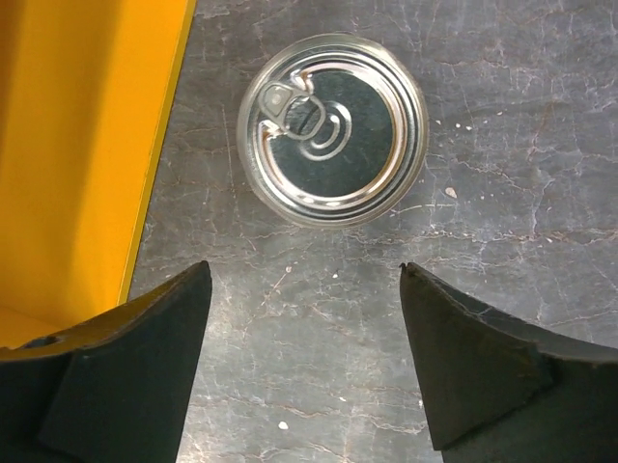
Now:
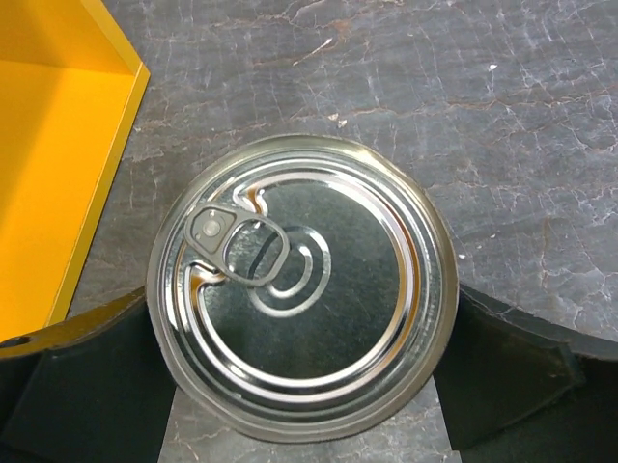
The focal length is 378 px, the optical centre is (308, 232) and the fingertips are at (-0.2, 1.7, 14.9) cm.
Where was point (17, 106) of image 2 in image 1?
out of view
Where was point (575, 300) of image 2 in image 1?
[551, 173]
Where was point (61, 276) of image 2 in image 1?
[156, 118]
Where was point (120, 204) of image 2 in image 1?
[195, 58]
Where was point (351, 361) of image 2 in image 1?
[355, 190]
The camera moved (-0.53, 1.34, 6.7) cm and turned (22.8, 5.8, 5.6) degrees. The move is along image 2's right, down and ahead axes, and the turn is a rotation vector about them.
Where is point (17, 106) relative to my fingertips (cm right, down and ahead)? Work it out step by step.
Same point in image 1: out of view, so can't triangulate
Estimated depth ≈ 24.1 cm
Right of the camera ≈ -18.8 cm
Down from the camera ≈ -8.2 cm
From the fingertips = (right, down, depth) - fingertips = (-18.8, -8.2, 24.1) - (-0.2, 1.7, 14.9) = (-18.6, -9.9, 9.2) cm
Between the fingers? no
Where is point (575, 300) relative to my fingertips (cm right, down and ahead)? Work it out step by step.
Same point in image 1: (551, 173)
Lens distortion: small
Corrected for the turn = (551, 173) rotated by (-22.8, -5.8, -5.6) degrees = (502, 304)
Parallax in x = 502 - 575 = -73 px
Pixels from centre = 502 - 308 = 194 px
Depth = (focal length * move right - pixels from centre * move ahead) / parallax = (378 * (-0.53) - 194 * 6.7) / (-73) = (-200.34 - 1299.8) / (-73) = -1500.14 / (-73) = 20.5 cm
Right of the camera ≈ 14.7 cm
Down from the camera ≈ 3.7 cm
From the fingertips = (right, down, depth) - fingertips = (14.7, 3.7, 20.5) - (-0.2, 1.7, 14.9) = (14.9, 2.0, 5.6) cm
Between the fingers? no
